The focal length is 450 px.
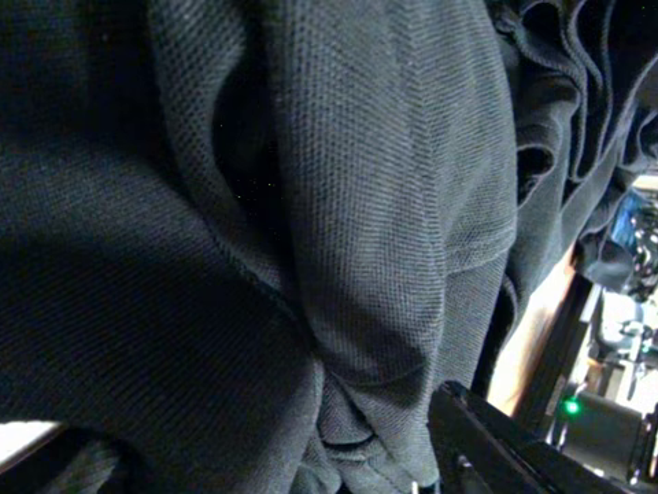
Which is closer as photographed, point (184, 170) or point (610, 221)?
point (184, 170)

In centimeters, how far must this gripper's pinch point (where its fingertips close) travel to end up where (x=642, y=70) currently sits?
21.6

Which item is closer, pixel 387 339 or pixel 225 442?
pixel 225 442

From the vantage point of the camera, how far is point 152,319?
7.1cm

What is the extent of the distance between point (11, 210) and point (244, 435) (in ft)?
0.17

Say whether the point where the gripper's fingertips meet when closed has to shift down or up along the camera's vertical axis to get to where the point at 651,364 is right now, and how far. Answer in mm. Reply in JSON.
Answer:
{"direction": "down", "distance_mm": 337}

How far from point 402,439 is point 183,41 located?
10.6cm

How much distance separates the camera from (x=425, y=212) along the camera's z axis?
8.6 cm

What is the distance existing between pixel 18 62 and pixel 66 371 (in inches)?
1.77

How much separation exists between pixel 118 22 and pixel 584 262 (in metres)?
0.52

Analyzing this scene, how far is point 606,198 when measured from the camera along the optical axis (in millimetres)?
514

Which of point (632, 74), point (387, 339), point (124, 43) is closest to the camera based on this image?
point (124, 43)

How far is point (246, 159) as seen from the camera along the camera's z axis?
7.6 centimetres

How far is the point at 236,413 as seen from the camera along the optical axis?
0.08m

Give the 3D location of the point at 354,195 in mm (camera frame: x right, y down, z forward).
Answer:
(4, -9, 77)

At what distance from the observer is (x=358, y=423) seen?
0.12 m

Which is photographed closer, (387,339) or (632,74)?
(387,339)

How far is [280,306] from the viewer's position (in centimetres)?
8.9

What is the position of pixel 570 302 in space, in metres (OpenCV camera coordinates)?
(0.263, 0.061, 0.506)

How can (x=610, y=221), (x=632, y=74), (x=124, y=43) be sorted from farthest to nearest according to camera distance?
1. (x=610, y=221)
2. (x=632, y=74)
3. (x=124, y=43)

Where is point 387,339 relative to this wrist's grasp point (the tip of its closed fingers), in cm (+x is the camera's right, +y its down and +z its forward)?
(2.1, -1.4, 0.1)

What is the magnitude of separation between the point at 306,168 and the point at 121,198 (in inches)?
1.19

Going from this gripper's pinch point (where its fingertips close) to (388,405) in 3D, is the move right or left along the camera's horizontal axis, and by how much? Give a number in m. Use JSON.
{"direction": "right", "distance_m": 0.023}

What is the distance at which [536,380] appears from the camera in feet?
1.47

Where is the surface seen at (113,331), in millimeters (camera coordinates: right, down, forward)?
(-34, 13, 67)

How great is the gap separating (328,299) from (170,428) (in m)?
0.04

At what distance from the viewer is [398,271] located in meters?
0.09
